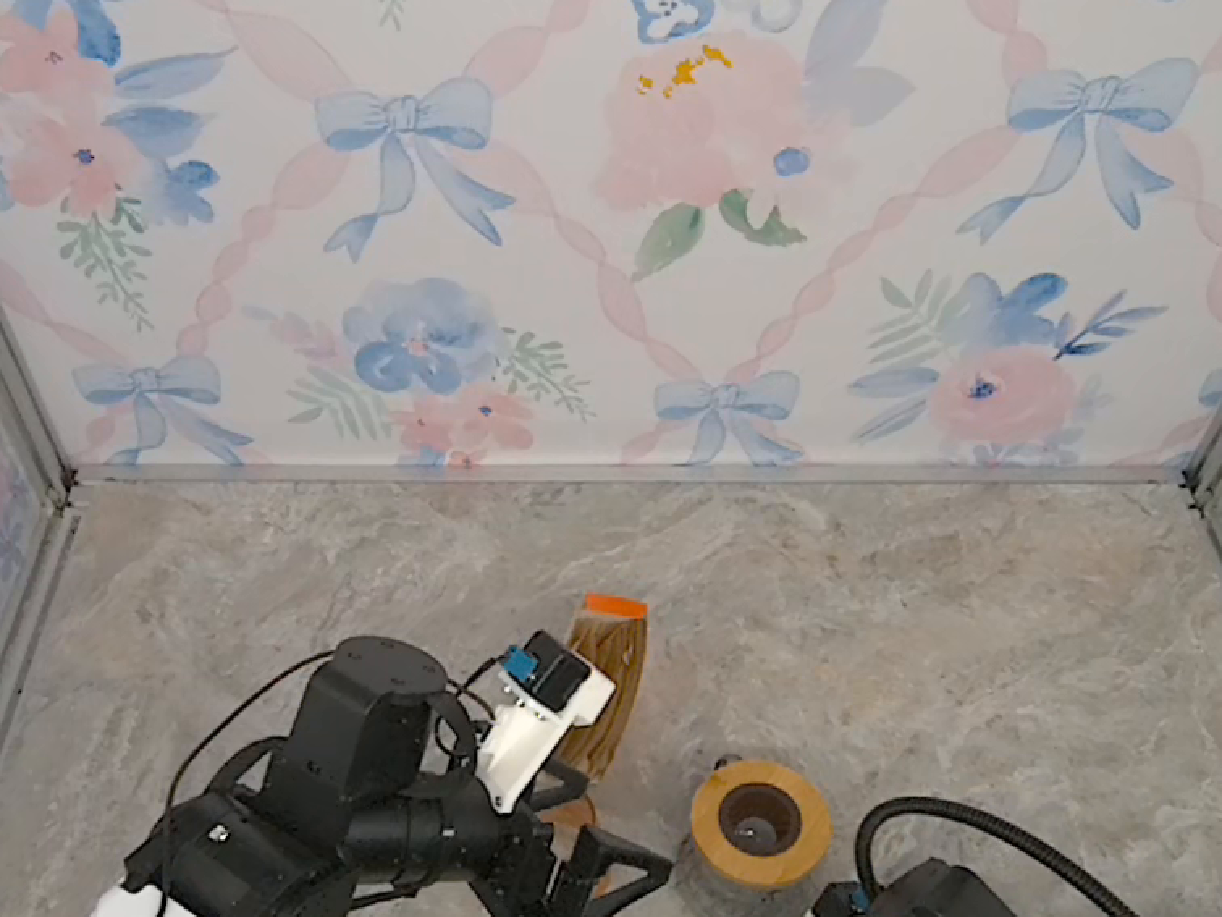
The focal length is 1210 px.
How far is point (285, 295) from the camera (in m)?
1.125
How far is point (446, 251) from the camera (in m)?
1.086
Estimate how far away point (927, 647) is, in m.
1.116
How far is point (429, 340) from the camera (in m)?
1.166
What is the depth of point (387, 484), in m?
1.243
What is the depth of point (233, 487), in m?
1.240
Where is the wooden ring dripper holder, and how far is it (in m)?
(789, 864), 0.854 m
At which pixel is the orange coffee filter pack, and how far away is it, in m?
(610, 634), 1.010 m
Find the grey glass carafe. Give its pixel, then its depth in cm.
(736, 908), 89.7 cm
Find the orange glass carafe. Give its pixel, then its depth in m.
(569, 827), 0.641 m
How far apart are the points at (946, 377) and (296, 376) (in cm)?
64.6
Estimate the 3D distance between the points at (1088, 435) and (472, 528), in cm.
65.2
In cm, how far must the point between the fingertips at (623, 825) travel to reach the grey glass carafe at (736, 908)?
22.1
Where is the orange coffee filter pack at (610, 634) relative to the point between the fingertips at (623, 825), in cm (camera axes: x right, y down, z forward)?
0.4, -10.6, 28.9
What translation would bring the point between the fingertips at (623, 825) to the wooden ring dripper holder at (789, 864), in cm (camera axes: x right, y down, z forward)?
12.5, 5.2, 13.4
